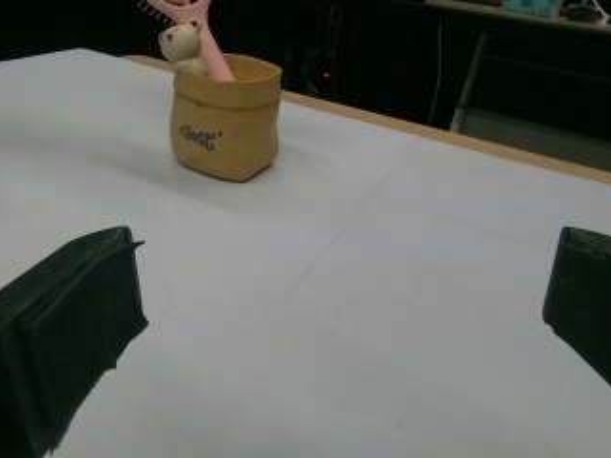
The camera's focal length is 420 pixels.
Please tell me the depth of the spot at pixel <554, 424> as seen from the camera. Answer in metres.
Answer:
That's 0.171 m.
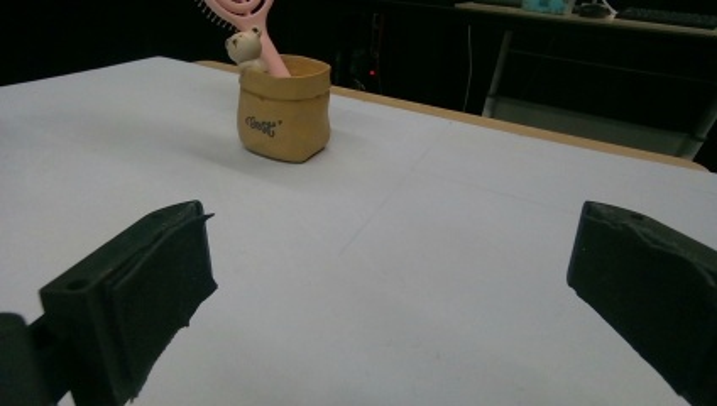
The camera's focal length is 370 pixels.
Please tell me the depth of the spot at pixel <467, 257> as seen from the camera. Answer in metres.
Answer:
That's 0.235 m.
